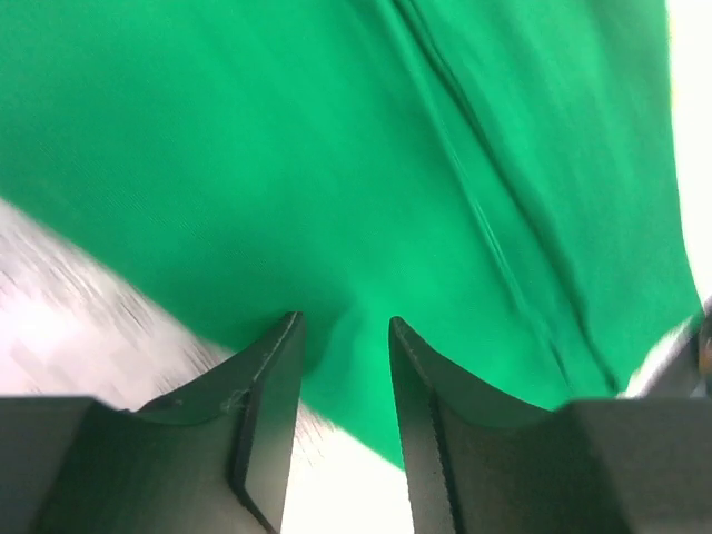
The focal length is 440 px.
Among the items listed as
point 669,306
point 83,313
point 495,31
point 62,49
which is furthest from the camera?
point 669,306

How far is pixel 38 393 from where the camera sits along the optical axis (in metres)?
0.120

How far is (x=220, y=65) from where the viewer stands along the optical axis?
116 millimetres

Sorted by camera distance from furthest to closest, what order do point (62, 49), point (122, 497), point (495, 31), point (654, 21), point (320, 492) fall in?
point (654, 21), point (320, 492), point (495, 31), point (62, 49), point (122, 497)

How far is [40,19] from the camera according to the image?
95 mm

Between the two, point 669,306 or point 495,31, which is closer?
point 495,31

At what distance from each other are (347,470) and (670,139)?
27.0cm

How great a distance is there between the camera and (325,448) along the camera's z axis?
0.190 meters

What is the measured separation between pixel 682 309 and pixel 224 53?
1.304 ft

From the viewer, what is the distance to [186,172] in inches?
4.79

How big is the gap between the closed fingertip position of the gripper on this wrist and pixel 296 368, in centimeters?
2.4

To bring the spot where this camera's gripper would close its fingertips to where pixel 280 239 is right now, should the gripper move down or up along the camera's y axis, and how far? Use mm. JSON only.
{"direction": "up", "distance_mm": 28}

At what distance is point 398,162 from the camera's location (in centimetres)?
15.9

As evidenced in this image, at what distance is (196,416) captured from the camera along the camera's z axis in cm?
6.5

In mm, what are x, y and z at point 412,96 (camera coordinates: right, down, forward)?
(23, -61, 152)

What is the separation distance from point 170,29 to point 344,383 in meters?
0.135

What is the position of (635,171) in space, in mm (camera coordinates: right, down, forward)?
(167, -58, 250)

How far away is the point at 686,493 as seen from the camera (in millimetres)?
29

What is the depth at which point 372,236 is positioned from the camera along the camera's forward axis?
161mm

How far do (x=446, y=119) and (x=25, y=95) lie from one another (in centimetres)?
12.9

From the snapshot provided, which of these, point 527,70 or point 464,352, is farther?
point 464,352

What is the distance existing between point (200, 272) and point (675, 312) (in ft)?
1.231

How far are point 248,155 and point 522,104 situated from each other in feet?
0.399

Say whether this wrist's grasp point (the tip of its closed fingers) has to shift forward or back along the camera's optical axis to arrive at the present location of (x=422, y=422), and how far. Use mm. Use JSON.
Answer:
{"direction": "back", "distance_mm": 68}

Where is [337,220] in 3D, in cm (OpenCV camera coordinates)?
(-0.3, -1.7, 15.2)

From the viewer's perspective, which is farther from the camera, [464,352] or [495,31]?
[464,352]

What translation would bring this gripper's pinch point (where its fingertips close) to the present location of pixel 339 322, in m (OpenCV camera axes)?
(-0.001, 0.001, 0.016)
